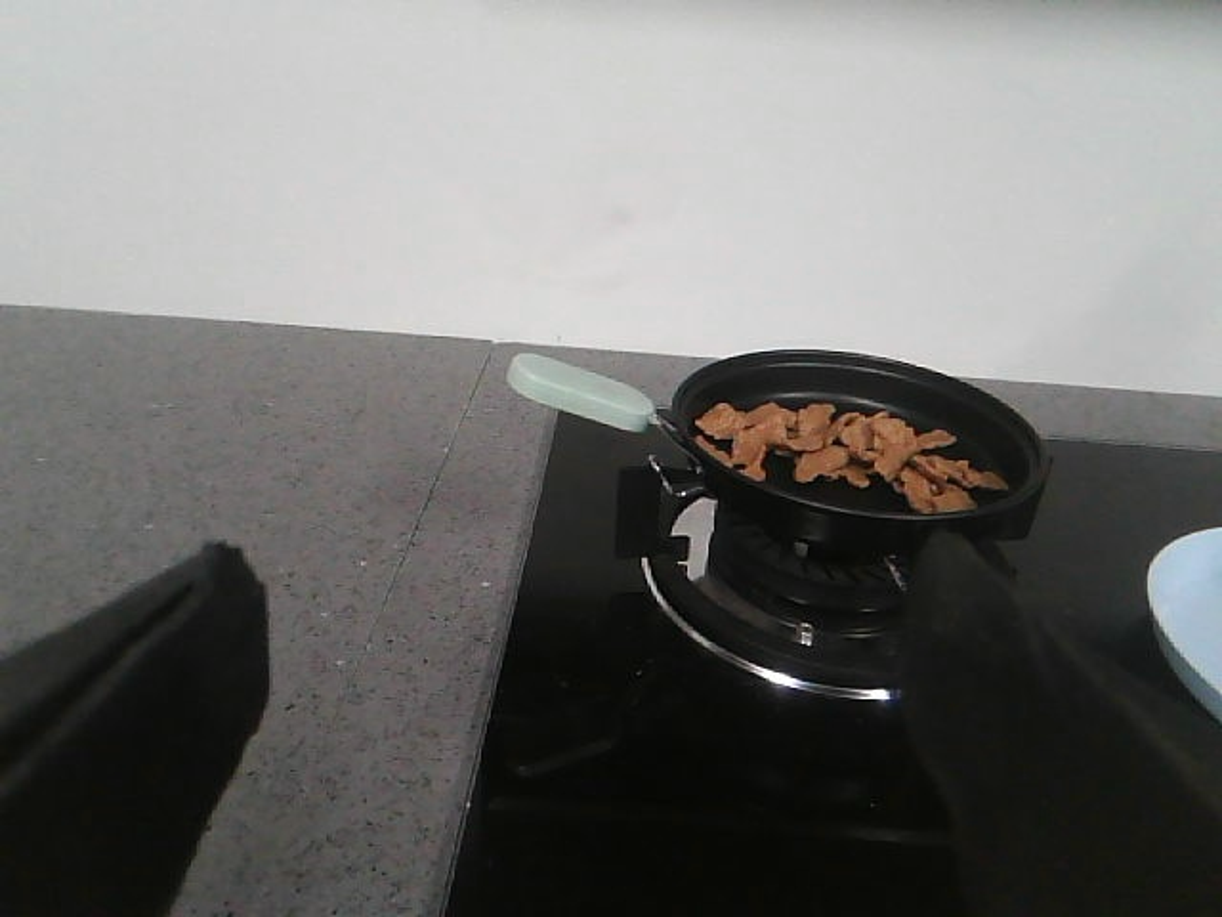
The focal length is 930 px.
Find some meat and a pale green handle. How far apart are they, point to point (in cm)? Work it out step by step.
Meat: at (850, 447), depth ≈ 43.7 cm
Pale green handle: at (554, 383), depth ≈ 38.7 cm
Gap across the image ≈ 13.8 cm
Depth gap = 43.7 − 38.7 = 5.0 cm
Total distance = √(gap across the image² + depth gap²) = √(13.8² + 5.0²) = 14.7 cm
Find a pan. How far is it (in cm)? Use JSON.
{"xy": [837, 516], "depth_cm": 36.1}
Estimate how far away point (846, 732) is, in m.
0.377
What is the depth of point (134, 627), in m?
0.078
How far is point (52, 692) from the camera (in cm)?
6.8
